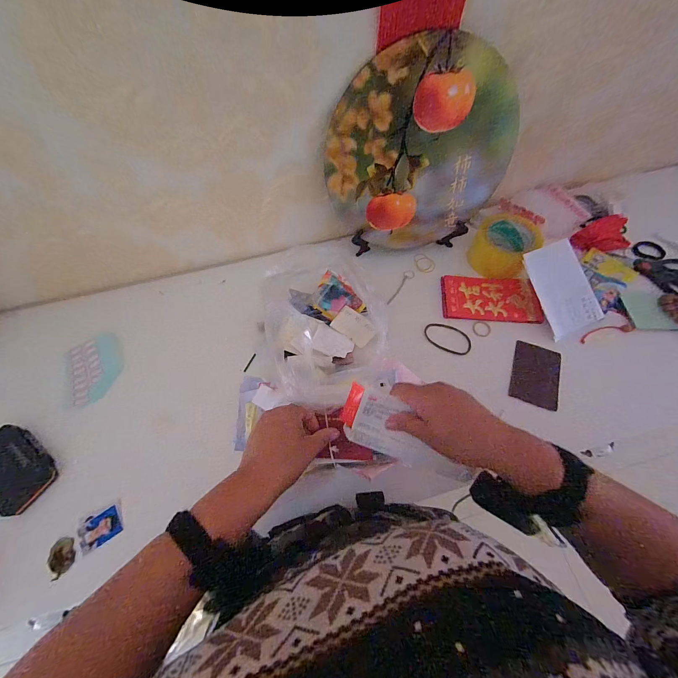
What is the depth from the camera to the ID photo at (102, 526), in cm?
40.1
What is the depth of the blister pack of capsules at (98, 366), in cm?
50.4
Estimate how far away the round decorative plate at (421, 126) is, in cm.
46.0
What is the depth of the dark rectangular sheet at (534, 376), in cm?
47.1
